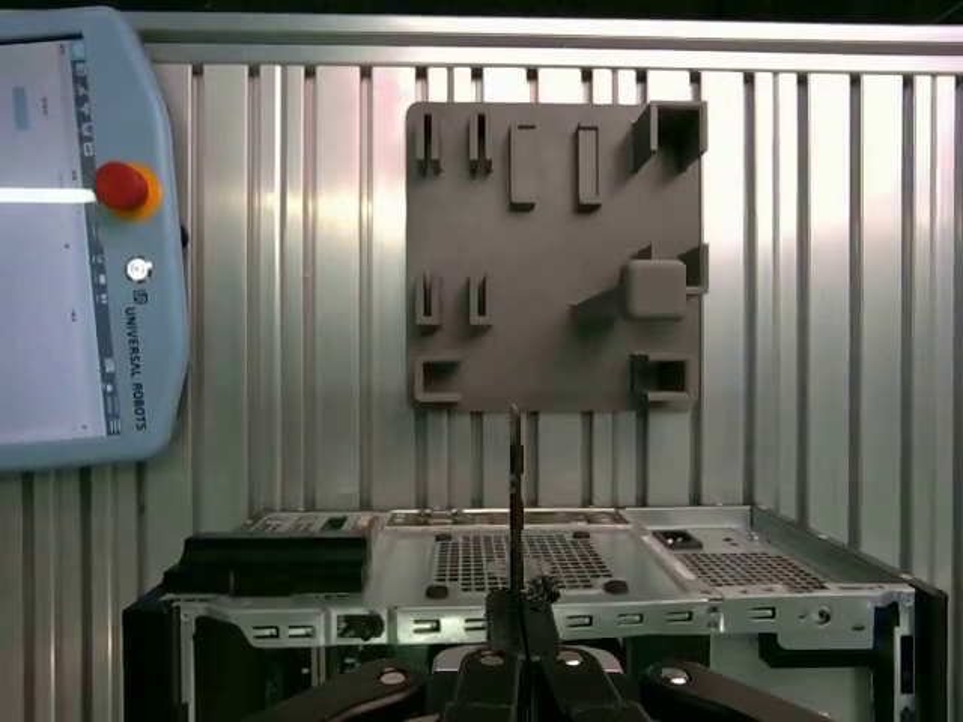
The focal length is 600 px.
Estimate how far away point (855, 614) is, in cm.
26.1
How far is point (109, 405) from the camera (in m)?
0.386
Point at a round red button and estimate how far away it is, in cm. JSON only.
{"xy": [122, 188], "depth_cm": 35.9}
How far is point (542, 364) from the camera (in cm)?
42.1
